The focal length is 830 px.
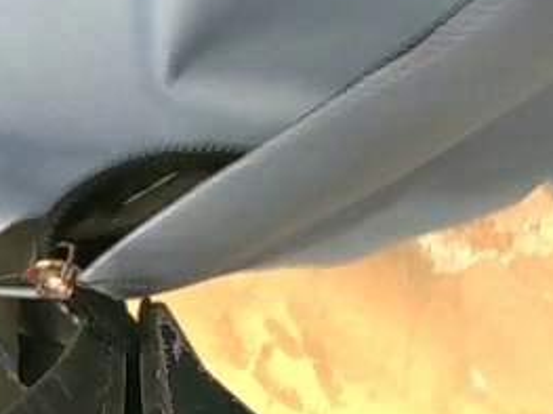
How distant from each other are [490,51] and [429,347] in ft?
0.572

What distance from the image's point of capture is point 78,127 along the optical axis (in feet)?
0.582

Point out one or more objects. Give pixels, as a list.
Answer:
- metal slider [57,267]

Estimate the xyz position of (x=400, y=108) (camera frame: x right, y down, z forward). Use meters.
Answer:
(0.019, -0.016, 0.138)

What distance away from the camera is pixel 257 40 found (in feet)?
0.525

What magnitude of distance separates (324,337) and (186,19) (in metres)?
0.183

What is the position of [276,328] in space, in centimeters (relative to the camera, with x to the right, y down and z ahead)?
(-0.1, 4.8, 32.8)

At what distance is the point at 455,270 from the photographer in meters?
0.281

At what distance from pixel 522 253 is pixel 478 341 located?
0.118ft

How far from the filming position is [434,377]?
29.8cm

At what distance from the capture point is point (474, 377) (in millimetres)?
291

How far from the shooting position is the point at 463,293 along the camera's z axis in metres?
0.282

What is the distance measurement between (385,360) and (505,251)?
0.209 feet

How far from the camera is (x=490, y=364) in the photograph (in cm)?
28.6

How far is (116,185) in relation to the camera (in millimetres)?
150
